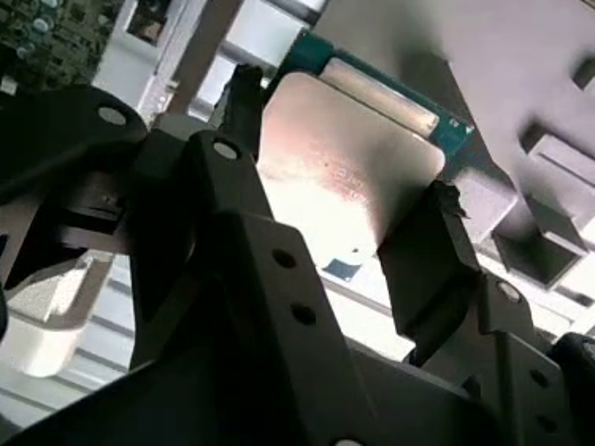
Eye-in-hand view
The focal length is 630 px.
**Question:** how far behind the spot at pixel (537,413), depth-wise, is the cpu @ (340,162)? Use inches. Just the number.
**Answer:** 2.2

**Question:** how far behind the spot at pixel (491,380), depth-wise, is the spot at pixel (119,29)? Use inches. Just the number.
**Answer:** 3.6

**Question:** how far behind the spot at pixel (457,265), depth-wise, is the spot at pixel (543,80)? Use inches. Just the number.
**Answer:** 9.1

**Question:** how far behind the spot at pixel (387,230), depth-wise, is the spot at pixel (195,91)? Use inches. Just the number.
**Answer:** 8.1

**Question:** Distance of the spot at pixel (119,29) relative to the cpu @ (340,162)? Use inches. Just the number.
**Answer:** 3.5

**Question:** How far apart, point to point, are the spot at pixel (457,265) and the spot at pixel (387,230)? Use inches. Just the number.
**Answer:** 1.1

